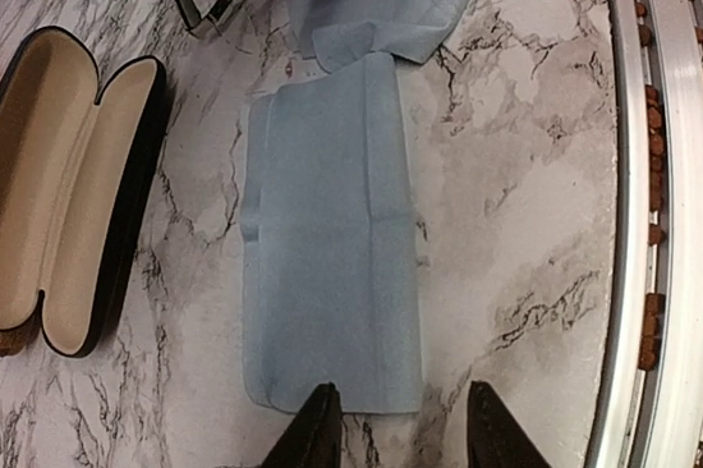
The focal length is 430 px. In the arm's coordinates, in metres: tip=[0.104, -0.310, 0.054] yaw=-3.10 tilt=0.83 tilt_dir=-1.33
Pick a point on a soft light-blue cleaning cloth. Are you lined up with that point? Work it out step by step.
Soft light-blue cleaning cloth: at (327, 214)
Where the gripper would land if it went straight down: (432, 384)
Error right in the picture ≈ -0.037 m
Error up in the picture ≈ 0.063 m
Picture right, in the arm's axes = (cos(yaw), sin(yaw)) = (cos(-3.10), sin(-3.10)) = (-0.999, -0.042)
Picture up, in the arm's axes = (-sin(yaw), cos(yaw)) = (0.042, -0.999)
Move = error right × picture right + error up × picture up = -0.037 × (-0.999, -0.042) + 0.063 × (0.042, -0.999) = (0.040, -0.061) m
Goal = tip + move = (0.104, -0.310) + (0.040, -0.061) = (0.144, -0.371) m
Length of the move = √(0.040² + (-0.061)²) = 0.073 m
Lined up (within 0.02 m)? 0.073 ≥ 0.02, so no
